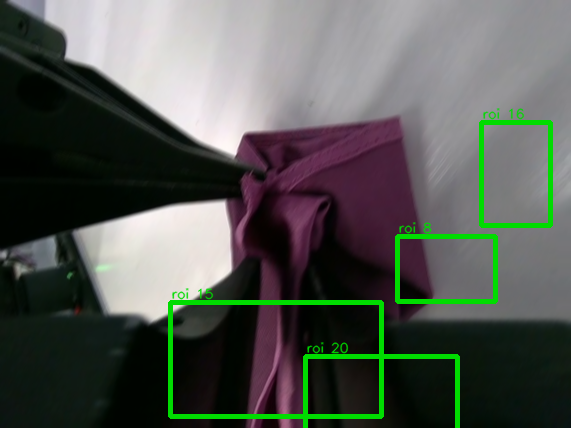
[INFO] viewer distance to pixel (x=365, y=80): 138 mm
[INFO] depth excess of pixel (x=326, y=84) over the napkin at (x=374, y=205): 30 mm
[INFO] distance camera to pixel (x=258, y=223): 126 mm
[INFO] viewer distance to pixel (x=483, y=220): 112 mm
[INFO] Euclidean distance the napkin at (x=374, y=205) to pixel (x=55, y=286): 472 mm
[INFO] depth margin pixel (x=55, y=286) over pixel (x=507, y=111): 342 mm
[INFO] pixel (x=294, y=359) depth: 117 mm
